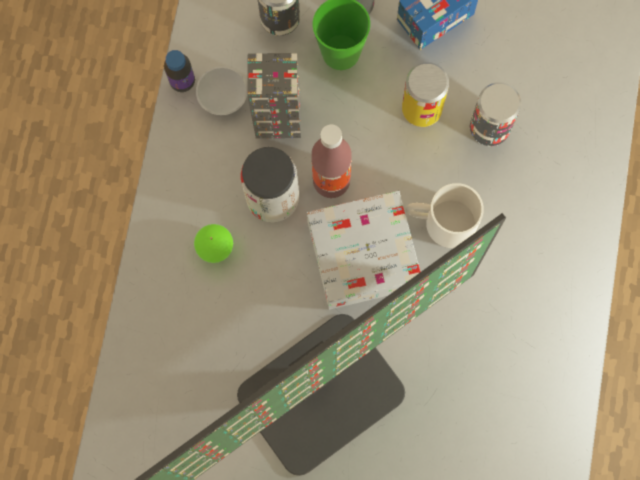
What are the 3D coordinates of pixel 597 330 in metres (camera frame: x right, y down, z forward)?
(0.430, 0.140, 1.856)

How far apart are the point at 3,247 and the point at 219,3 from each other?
1.037m

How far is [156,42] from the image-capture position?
9.417 ft

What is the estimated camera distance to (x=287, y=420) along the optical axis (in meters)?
1.819

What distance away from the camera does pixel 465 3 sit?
6.247 feet

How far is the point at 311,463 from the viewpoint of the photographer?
1.804 metres

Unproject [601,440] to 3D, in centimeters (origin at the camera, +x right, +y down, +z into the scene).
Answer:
(62.2, 44.3, 264.2)

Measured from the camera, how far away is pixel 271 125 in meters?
1.870

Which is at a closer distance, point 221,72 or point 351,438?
point 351,438

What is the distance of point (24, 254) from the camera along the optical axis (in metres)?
2.753

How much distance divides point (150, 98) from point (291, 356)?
3.863ft

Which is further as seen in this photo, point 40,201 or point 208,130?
point 40,201

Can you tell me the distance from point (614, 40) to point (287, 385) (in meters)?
0.897

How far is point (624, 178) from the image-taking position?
1.911 m

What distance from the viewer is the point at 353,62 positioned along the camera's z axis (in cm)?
193.5

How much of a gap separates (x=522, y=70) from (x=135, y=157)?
1145 millimetres

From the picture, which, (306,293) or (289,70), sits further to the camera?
(306,293)
